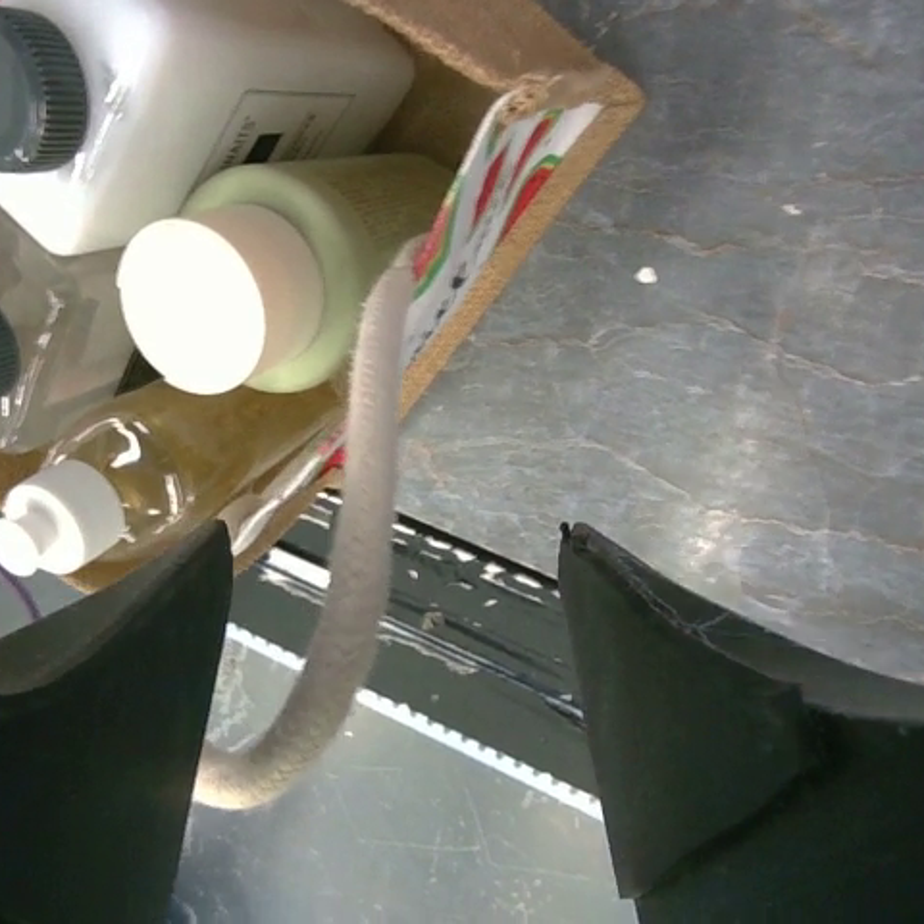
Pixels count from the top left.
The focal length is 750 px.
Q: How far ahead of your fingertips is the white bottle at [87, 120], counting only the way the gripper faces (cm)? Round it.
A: approx. 9 cm
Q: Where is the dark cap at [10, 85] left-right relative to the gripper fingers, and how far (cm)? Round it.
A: 9 cm to the left
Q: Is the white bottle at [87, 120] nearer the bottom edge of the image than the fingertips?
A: no
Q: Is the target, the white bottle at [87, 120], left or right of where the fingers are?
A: left
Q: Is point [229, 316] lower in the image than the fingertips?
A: no
